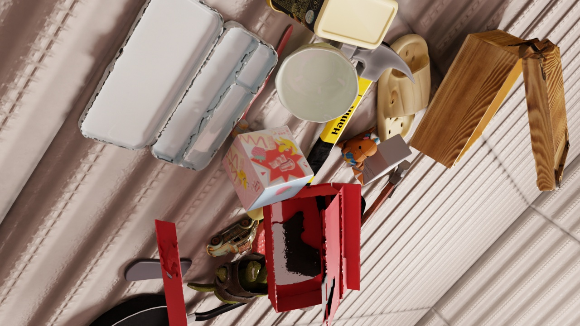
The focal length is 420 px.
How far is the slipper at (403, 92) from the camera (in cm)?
79.2
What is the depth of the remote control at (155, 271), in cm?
71.7
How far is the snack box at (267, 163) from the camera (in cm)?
63.2
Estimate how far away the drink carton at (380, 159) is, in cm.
85.0
